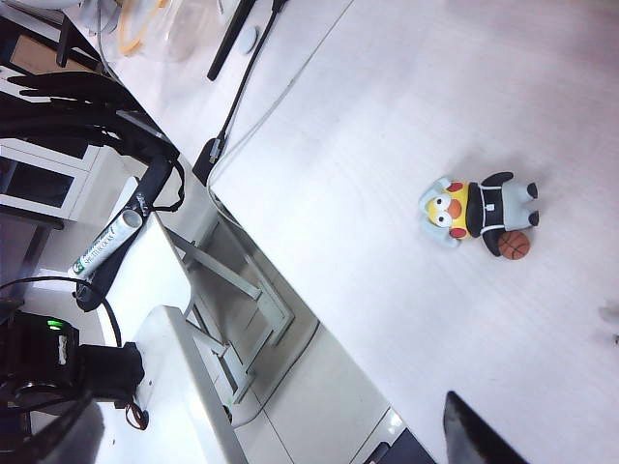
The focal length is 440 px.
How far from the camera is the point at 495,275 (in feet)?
0.813

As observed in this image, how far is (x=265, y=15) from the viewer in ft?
1.640

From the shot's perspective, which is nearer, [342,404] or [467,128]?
[467,128]

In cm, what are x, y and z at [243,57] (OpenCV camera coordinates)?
(-8.4, -20.2, 51.3)

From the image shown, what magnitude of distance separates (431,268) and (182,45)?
530 mm

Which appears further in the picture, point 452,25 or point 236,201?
point 236,201

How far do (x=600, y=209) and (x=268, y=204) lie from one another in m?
0.267

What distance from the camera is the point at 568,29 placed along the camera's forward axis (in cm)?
25.2

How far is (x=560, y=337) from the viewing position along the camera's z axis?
0.717ft

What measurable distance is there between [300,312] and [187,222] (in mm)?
970

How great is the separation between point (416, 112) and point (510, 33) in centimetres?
7.4

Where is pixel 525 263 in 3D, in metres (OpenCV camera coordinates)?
(0.113, 0.018, 0.238)

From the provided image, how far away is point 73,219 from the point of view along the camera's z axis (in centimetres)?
346.0

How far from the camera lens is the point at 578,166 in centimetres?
23.1

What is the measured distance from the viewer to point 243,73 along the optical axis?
0.504 metres

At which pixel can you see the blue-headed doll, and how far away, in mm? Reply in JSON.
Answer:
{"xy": [476, 209], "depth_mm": 237}

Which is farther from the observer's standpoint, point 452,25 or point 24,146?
point 24,146

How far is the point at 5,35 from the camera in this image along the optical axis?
7.555ft
